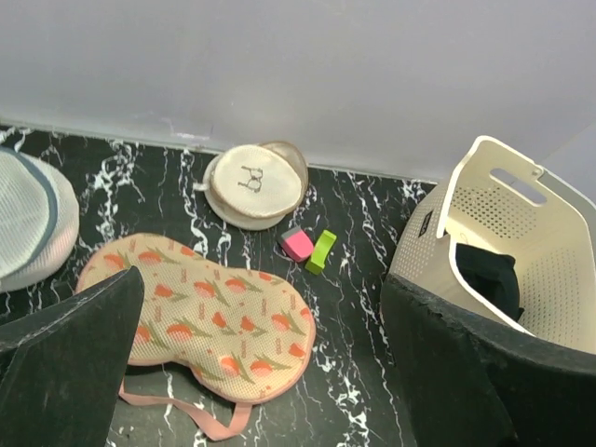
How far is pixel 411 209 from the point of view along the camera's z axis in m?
0.852

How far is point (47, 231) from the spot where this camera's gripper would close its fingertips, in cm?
36.9

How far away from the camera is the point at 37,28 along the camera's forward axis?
1.684ft

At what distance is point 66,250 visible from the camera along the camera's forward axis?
48.4 cm

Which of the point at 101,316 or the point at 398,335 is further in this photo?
the point at 398,335

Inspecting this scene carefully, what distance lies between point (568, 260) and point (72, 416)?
0.841 metres

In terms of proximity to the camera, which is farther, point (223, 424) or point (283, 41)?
point (283, 41)

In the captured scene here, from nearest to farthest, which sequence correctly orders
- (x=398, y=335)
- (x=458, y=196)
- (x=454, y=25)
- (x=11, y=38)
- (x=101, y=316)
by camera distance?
(x=101, y=316)
(x=398, y=335)
(x=11, y=38)
(x=454, y=25)
(x=458, y=196)

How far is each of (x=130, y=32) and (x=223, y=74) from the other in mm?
146

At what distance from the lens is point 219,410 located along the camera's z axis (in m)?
0.495

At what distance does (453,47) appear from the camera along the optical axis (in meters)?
0.664

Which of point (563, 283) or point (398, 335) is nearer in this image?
point (398, 335)

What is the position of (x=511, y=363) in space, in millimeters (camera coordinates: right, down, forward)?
(36, 24, 71)

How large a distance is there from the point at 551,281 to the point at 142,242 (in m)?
0.702

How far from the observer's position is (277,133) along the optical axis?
75.3cm

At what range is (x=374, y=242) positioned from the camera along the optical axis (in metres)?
0.760

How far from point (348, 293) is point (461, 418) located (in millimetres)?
592

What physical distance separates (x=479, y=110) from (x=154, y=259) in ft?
2.137

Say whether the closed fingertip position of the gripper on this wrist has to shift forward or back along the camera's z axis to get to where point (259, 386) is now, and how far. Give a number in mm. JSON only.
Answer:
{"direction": "forward", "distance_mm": 347}

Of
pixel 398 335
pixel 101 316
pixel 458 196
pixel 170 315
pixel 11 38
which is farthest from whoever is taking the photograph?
pixel 458 196

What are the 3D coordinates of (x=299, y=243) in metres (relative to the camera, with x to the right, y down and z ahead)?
(0.001, 0.033, 0.663)

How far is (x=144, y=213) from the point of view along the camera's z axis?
60.3 cm

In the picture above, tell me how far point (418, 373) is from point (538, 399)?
0.163ft

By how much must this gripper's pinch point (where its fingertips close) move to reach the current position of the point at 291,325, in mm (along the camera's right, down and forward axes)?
(5, 121, 407)

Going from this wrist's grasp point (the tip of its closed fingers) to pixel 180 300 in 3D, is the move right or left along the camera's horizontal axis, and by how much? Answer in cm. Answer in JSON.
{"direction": "left", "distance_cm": 13.2}

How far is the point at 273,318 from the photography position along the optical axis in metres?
0.553

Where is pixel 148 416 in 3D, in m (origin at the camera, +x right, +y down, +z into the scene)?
(-0.177, 0.229, 0.459)
